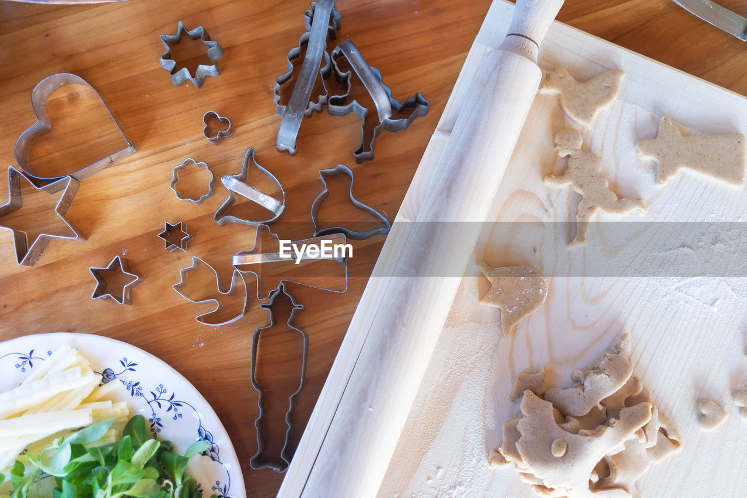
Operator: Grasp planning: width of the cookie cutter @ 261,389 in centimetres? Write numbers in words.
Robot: Four centimetres.
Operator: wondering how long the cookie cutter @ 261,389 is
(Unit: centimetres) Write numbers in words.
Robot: Thirteen centimetres.
